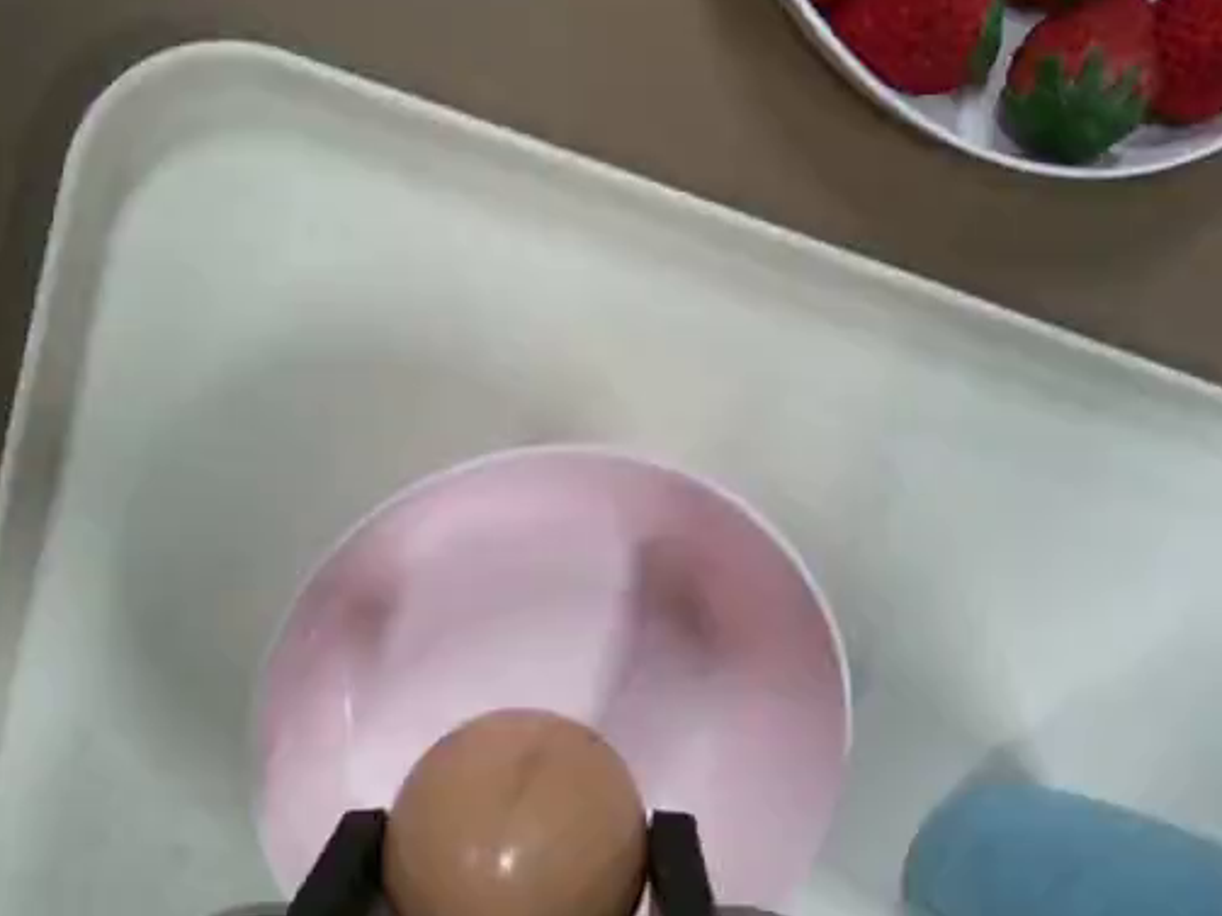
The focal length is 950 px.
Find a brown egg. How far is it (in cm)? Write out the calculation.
Pixel: (516, 820)
Edges: (385, 851), (642, 851)
Span in the image = 642 - 385 = 257 px
Real span ≈ 3.8 cm
Distance from the camera = focal length * real span / span in the image = 950 * 3.8 / 257 = 14.0 cm
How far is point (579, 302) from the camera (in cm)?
21.0
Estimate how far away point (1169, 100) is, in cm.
21.0
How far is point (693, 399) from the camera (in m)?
0.218
